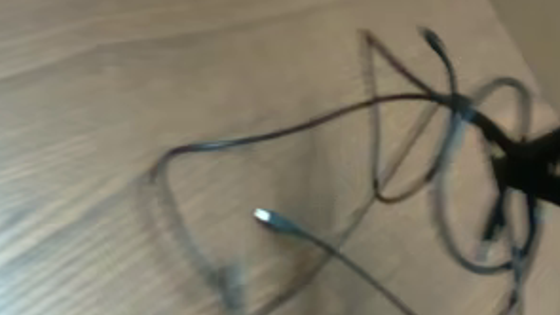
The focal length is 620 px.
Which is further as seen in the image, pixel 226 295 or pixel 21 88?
pixel 226 295

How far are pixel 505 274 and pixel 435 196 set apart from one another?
0.128 m

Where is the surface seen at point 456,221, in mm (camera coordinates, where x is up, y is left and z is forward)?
(-71, -193, 699)

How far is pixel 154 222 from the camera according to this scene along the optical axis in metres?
0.467

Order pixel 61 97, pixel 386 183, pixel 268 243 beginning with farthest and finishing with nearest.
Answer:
pixel 386 183 → pixel 268 243 → pixel 61 97

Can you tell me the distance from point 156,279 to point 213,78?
0.198 m

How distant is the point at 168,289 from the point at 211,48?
233mm

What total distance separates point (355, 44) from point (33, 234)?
16.96 inches

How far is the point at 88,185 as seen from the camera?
1.462 feet

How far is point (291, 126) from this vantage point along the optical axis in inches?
23.55

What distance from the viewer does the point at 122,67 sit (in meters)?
0.504

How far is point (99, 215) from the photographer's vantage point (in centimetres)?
44.2

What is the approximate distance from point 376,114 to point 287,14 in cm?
14.3

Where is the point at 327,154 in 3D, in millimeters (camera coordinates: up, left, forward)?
(2, -45, 613)

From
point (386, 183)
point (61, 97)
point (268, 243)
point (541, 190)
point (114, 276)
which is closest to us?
point (541, 190)

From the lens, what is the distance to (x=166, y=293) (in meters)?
0.450

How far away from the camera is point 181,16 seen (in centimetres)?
56.6

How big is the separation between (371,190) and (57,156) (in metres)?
0.320

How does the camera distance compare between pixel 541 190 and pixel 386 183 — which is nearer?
pixel 541 190

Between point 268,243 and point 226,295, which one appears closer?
point 226,295

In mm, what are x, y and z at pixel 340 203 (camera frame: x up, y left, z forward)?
(-45, -57, 599)

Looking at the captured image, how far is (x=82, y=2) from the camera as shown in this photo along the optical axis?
505 millimetres

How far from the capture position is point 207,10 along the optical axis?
589mm
